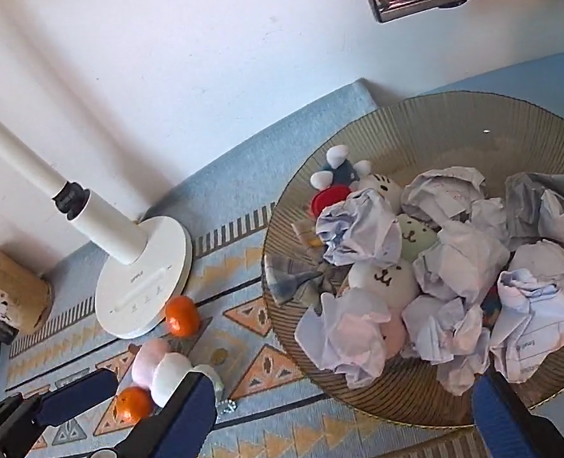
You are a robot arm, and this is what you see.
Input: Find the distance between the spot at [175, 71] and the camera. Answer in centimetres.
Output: 38.1
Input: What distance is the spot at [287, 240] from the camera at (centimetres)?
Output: 30.8
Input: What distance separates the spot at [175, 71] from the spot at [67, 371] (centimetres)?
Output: 39.9
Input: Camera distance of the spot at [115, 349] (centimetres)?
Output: 42.6
